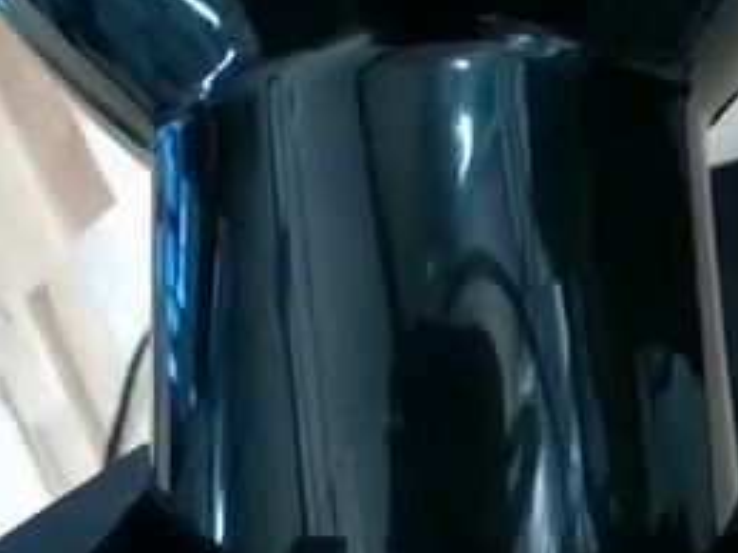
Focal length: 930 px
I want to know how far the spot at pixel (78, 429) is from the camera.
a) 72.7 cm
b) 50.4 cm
b
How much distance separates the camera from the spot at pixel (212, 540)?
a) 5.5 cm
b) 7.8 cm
b
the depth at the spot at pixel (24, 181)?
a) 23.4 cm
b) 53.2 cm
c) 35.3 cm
b
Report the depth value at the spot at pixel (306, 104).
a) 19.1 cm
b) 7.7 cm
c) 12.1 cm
b
